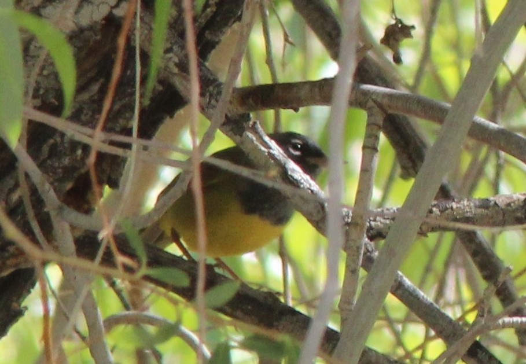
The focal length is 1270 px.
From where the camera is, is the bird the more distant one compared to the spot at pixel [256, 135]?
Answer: yes
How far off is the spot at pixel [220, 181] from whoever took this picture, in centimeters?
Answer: around 64.7 centimeters
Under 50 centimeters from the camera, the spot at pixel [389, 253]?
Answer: yes
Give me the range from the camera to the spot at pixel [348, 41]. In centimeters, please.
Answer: around 34.1 centimeters
